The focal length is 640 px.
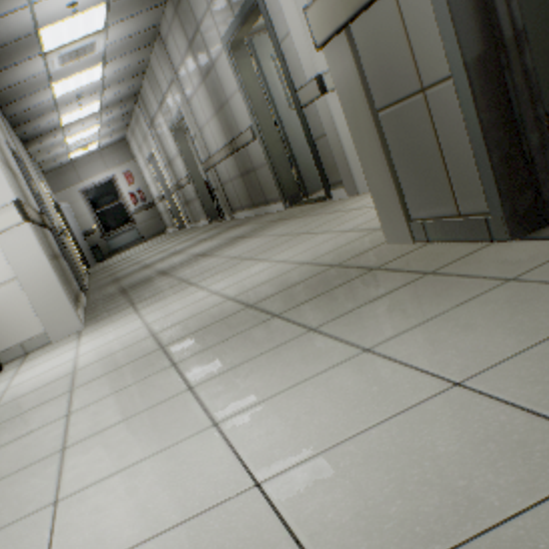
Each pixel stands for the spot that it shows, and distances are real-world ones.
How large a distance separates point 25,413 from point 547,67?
2.63m

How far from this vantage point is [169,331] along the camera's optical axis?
142 inches

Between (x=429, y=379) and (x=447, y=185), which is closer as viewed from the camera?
(x=429, y=379)

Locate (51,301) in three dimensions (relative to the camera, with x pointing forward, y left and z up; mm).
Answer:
(5436, 1900, -267)

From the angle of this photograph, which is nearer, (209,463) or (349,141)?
(209,463)

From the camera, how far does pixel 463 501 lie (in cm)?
98

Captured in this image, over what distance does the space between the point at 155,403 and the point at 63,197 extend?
2161 centimetres

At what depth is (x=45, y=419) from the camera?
273cm

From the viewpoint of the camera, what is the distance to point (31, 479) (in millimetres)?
1970

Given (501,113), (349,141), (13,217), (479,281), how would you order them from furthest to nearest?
(349,141) → (13,217) → (501,113) → (479,281)

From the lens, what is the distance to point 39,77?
1117cm

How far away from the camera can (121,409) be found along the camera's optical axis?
7.80ft

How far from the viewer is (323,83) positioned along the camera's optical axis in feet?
21.4

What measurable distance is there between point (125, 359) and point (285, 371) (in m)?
1.56

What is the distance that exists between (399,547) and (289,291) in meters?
2.41

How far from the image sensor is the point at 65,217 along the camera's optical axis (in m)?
19.0

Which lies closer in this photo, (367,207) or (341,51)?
(341,51)

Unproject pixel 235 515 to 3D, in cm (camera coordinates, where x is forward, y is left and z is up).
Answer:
(122, 8, -49)

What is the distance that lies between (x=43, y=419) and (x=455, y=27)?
2.19 meters

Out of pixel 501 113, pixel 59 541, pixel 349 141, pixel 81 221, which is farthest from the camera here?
pixel 81 221

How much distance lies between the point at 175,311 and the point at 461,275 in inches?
93.1

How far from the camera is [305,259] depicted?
13.5ft

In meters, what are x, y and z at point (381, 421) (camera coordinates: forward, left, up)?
(1.39, -0.24, -0.33)
